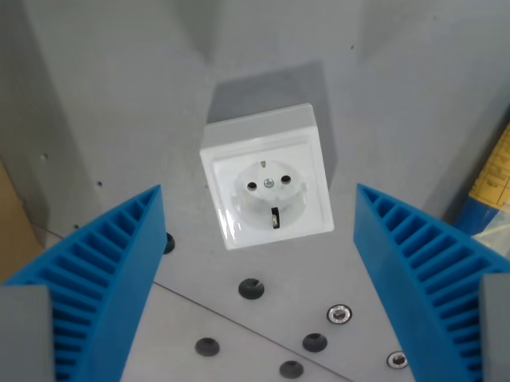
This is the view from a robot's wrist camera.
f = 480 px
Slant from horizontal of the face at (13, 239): 86°
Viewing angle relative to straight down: 24°
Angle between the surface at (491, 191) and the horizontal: 49°
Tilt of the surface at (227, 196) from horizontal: 16°
